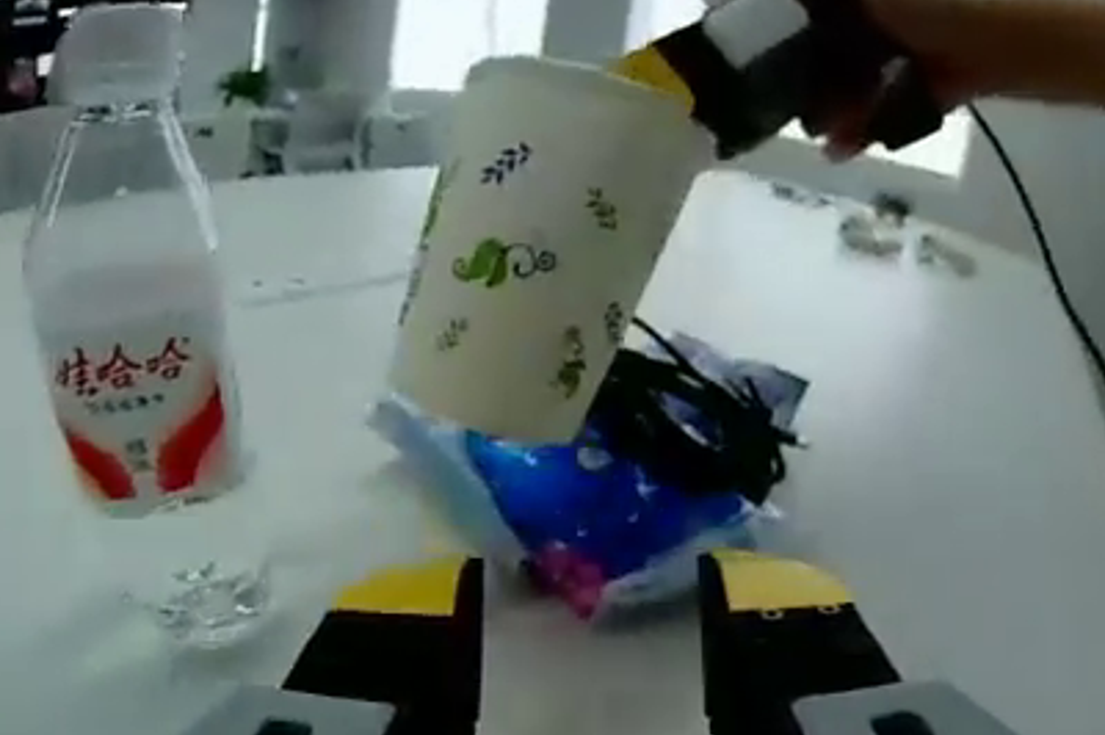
(1) Dragging a cursor across the photo from the right edge to the left edge, which would it pass first, the paper cup at x=573, y=167 or the bottle at x=122, y=244?
Solution: the paper cup
(2) To stop the bottle at x=122, y=244 from being pushed sideways into the paper cup at x=573, y=167, which side of the bottle at x=122, y=244 should a stopper go on, left or right, as the camera sees it?
Solution: right
